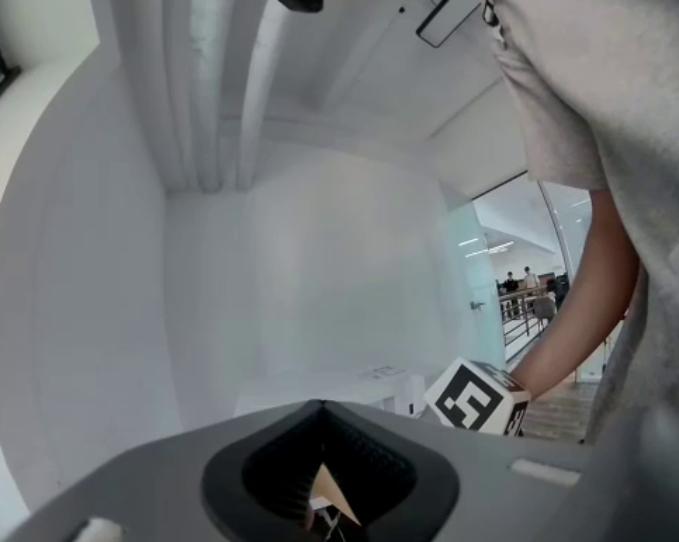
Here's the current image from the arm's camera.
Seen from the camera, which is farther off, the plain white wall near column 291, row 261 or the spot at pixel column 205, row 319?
plain white wall near column 291, row 261
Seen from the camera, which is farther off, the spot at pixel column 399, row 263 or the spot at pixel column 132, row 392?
spot at pixel column 399, row 263
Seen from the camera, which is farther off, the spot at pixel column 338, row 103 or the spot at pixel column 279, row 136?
spot at pixel column 338, row 103
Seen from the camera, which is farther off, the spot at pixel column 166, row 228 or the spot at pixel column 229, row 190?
spot at pixel column 229, row 190
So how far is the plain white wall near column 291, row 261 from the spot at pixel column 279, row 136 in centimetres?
95.7
